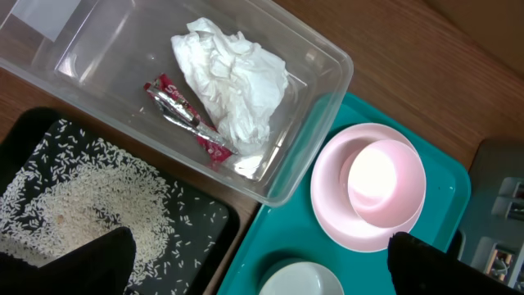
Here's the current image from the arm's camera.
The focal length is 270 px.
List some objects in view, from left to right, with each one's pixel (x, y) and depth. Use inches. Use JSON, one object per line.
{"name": "black tray", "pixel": [31, 126], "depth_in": 12.1}
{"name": "clear plastic bin", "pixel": [97, 56], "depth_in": 12.8}
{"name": "red candy wrapper", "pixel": [217, 152], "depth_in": 13.4}
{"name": "crumpled white tissue", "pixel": [240, 83], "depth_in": 12.6}
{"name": "teal tray", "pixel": [291, 229], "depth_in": 14.9}
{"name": "pink bowl", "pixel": [386, 180], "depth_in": 16.0}

